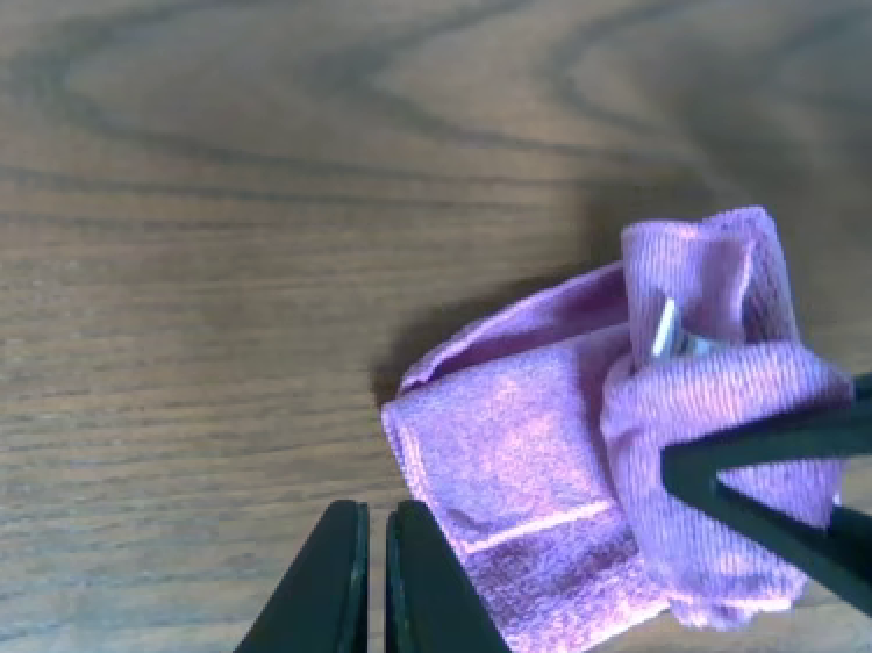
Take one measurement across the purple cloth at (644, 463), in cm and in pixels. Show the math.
Actual size ≈ 12.5 cm
Endpoints: (557, 287), (725, 627)
Size in the image = √((725 - 557)² + (627 - 287)²) = 379 px
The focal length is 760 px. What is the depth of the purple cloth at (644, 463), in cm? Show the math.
Distance = focal length × actual size / size in the image = 760 × 12.5 / 379 = 25.1 cm
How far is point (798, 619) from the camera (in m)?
0.289
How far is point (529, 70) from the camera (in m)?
0.319
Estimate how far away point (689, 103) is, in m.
0.336
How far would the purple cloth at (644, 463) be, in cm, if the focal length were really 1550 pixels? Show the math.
Distance = focal length × actual size / size in the image = 1550 × 12.5 / 379 = 51.1 cm
